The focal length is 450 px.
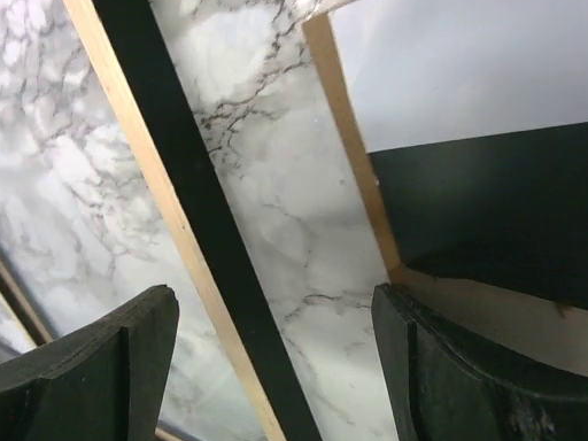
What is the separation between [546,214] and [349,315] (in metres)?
0.083

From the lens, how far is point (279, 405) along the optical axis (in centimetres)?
20.5

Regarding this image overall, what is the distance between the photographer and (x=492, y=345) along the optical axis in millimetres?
90

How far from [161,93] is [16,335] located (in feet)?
1.761

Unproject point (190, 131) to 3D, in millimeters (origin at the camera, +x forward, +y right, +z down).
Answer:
(163, -37, -32)

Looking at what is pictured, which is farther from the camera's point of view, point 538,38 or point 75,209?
point 75,209

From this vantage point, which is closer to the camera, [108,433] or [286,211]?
[108,433]

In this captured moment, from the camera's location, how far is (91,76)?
18.9 centimetres

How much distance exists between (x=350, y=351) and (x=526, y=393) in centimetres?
12.7

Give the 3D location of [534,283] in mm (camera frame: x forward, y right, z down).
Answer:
(116, 63, 16)

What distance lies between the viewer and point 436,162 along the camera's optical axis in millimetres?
116

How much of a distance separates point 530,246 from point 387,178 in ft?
0.133

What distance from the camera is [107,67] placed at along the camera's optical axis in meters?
0.146

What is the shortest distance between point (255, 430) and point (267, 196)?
0.584 feet

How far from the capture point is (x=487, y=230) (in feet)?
0.383

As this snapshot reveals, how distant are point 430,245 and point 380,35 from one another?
0.059 meters

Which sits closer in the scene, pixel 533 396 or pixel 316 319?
pixel 533 396

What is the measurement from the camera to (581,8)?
3.33 inches

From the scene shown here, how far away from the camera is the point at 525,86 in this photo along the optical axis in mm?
96

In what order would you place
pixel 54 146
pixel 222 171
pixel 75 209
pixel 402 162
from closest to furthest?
pixel 402 162 < pixel 222 171 < pixel 54 146 < pixel 75 209

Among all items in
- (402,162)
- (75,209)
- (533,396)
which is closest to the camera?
(533,396)

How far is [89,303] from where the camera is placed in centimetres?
33.5

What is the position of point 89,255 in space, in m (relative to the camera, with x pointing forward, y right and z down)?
(0.286, -0.131, 0.022)
